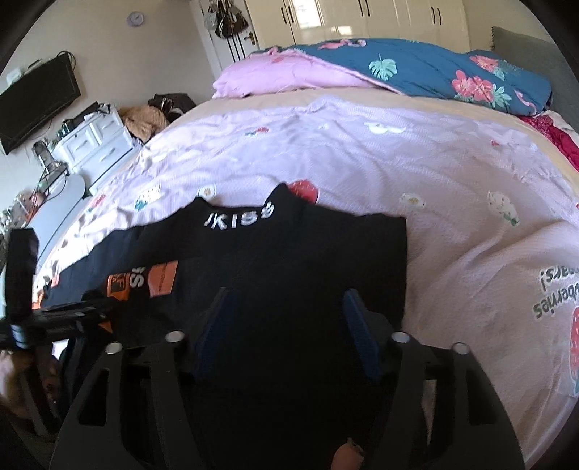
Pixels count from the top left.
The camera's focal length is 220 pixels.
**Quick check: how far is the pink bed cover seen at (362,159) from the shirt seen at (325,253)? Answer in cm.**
19.7 cm.

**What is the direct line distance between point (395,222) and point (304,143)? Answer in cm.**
25.5 cm.

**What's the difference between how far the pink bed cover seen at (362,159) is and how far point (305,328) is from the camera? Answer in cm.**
15.8 cm.

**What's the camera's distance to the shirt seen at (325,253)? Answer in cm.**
20.1 cm.

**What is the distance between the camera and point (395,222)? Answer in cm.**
19.8 cm.

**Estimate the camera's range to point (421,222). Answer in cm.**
21.3 cm.

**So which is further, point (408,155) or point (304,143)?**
Point (304,143).

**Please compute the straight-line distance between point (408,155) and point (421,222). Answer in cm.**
15.0 cm.

